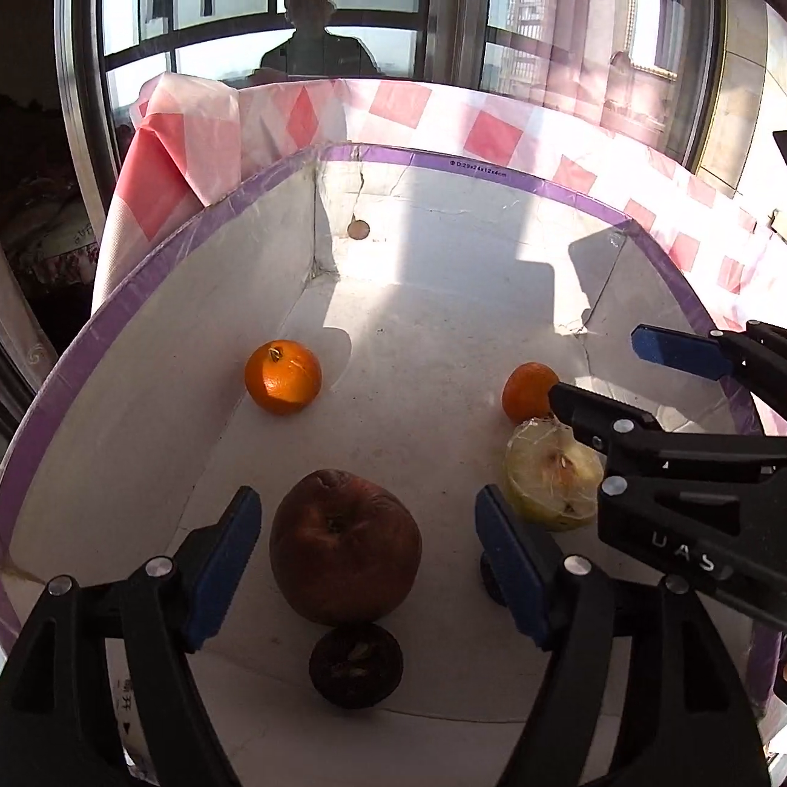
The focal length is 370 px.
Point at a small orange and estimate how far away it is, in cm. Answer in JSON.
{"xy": [529, 392], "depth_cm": 20.2}
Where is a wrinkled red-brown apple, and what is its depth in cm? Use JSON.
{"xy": [345, 548], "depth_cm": 12.5}
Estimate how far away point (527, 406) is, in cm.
20.3
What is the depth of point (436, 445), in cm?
21.6
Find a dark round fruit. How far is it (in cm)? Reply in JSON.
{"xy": [356, 666], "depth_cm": 11.9}
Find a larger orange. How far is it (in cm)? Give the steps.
Pixel: (284, 377)
Edges: (252, 399), (313, 354)
Size in pixels = sqrt((313 - 252)**2 + (399 - 354)**2) = 76 px
Real size ~ 4.3 cm
Distance = focal length * real size / size in pixels = 370 * 4.3 / 76 = 20.9 cm
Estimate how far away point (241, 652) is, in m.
0.14
